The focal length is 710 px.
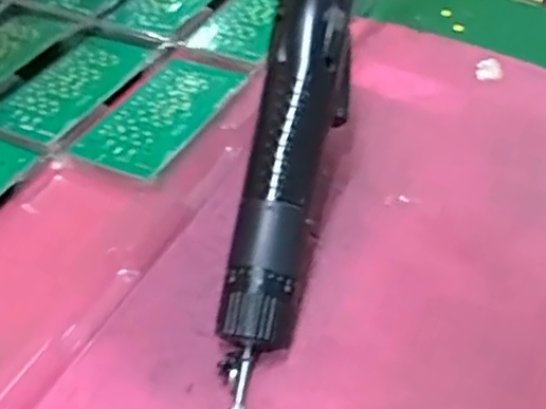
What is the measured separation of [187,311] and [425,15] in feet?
0.998

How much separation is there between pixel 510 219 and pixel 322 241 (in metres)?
0.103

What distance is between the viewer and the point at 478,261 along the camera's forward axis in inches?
14.22

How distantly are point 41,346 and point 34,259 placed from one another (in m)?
0.053

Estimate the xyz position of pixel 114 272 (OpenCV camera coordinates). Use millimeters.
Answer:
(-78, 34, 357)

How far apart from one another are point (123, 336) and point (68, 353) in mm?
25

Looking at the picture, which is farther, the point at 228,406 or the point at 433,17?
the point at 433,17

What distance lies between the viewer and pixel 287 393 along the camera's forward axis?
1.023 feet

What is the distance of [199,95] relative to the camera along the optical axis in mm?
440

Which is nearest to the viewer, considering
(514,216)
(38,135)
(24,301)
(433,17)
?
(24,301)

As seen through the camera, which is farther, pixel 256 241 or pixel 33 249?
pixel 33 249

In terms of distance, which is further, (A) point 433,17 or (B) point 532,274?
(A) point 433,17

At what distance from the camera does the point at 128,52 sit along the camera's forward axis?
478mm

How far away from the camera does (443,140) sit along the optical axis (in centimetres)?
41.3

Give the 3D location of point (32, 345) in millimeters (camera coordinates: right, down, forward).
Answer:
(-109, 64, 327)

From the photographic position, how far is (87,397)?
313 millimetres

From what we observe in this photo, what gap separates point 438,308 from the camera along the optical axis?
0.341m

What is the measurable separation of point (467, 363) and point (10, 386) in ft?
0.665

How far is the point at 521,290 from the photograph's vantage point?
34.8 centimetres

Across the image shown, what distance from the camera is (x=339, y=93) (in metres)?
0.350

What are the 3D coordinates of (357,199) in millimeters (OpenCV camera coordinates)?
(46, -3, 386)

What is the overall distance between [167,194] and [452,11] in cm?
26.7

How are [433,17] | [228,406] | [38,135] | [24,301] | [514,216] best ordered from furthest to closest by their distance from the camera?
[433,17]
[38,135]
[514,216]
[24,301]
[228,406]
